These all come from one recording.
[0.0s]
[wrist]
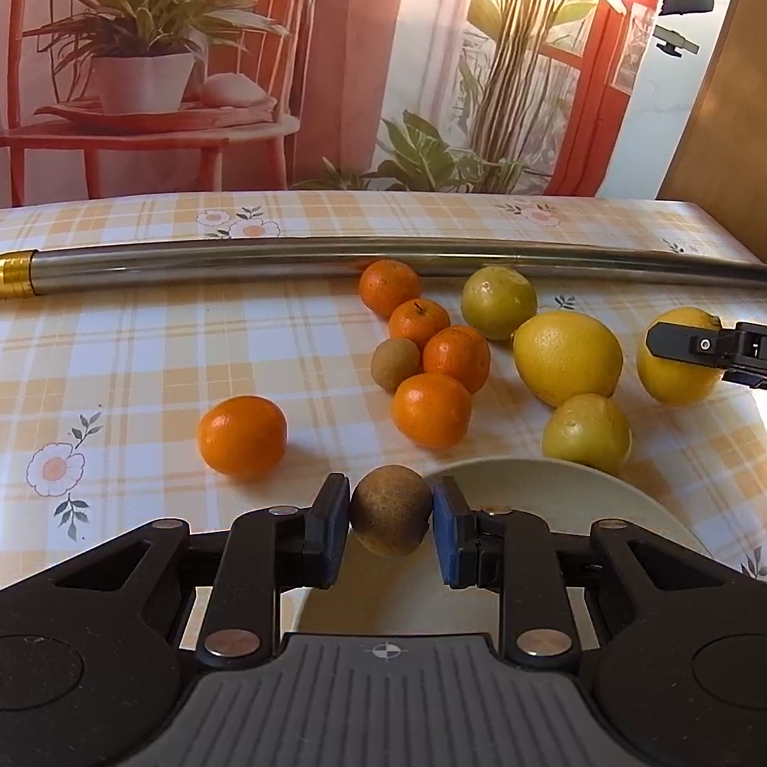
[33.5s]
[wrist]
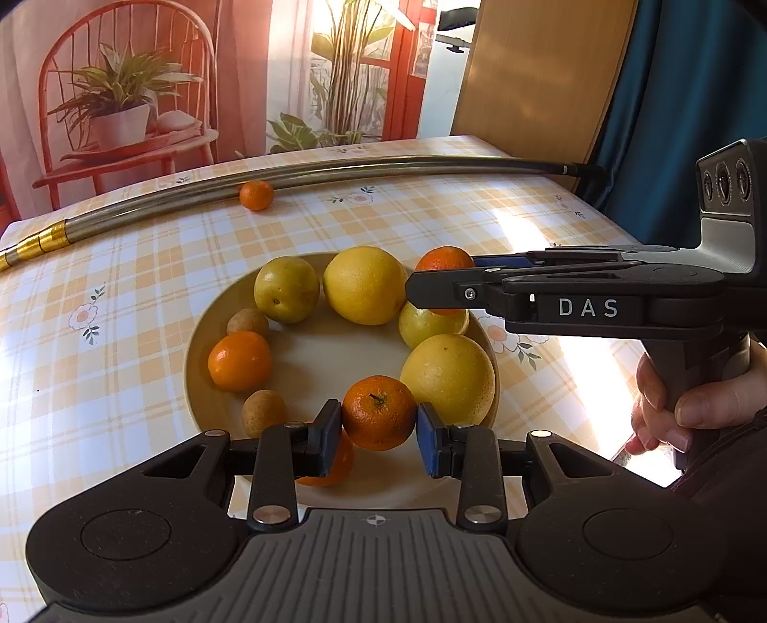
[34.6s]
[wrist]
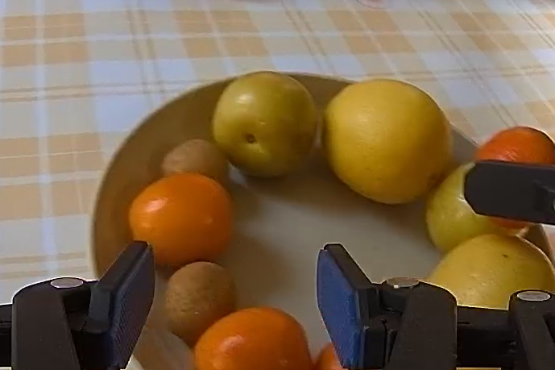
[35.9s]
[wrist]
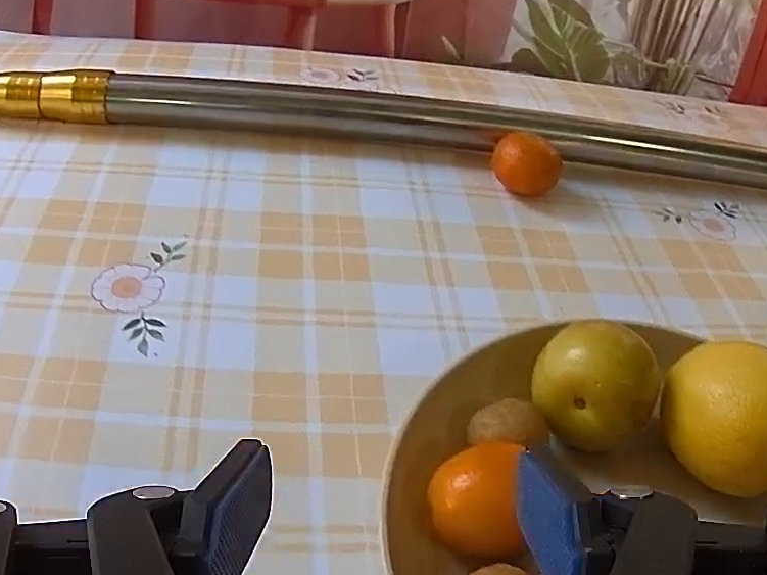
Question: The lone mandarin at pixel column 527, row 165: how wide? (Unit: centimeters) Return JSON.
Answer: {"estimate_cm": 3.9}

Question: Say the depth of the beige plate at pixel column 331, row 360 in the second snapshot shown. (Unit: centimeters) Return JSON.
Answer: {"estimate_cm": 23.4}

